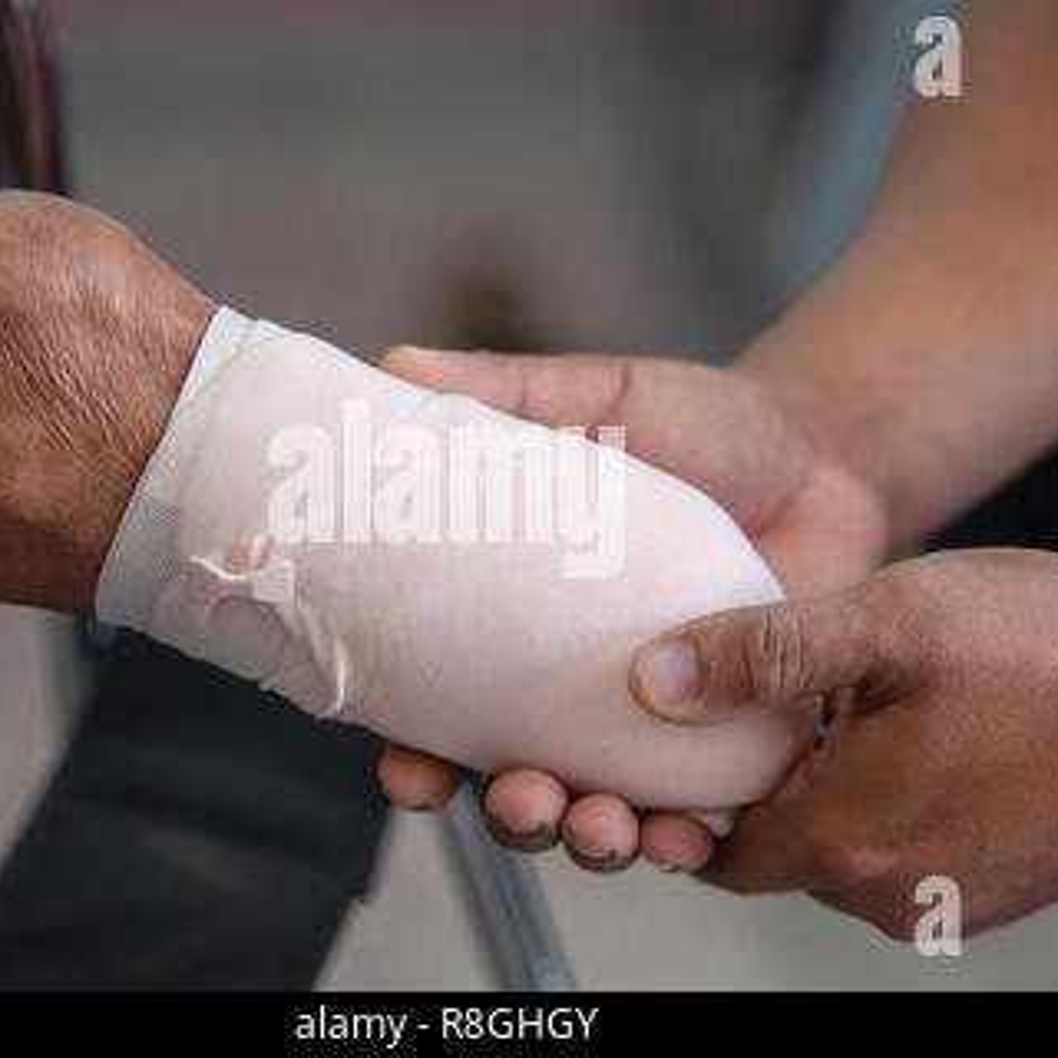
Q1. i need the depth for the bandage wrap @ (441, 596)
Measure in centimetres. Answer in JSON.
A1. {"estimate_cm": 52.5}

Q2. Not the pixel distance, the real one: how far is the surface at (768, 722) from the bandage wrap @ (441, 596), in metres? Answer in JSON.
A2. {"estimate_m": 0.100}

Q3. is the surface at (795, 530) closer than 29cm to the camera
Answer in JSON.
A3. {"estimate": false}

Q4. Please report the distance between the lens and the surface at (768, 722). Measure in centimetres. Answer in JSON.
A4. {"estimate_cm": 56.0}

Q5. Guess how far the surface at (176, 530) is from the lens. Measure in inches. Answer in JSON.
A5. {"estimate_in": 20.9}

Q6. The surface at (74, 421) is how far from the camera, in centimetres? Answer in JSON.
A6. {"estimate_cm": 53.4}

